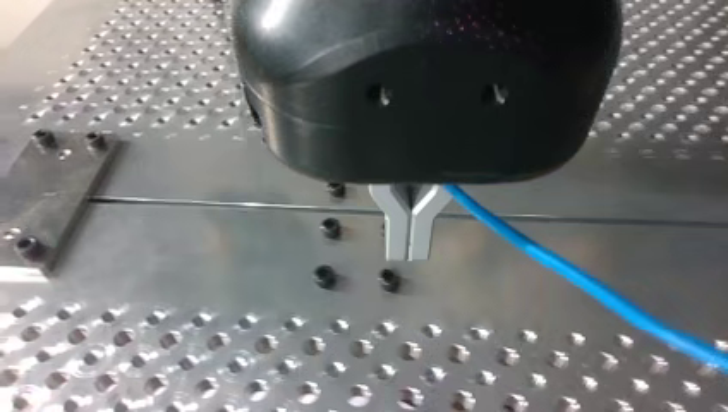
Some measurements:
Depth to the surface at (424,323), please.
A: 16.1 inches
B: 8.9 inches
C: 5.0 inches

B: 8.9 inches

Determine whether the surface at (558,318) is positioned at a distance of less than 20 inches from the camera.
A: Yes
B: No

A: Yes

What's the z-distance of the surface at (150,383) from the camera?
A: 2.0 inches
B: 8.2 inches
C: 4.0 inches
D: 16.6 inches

B: 8.2 inches

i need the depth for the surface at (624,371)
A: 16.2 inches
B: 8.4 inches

B: 8.4 inches

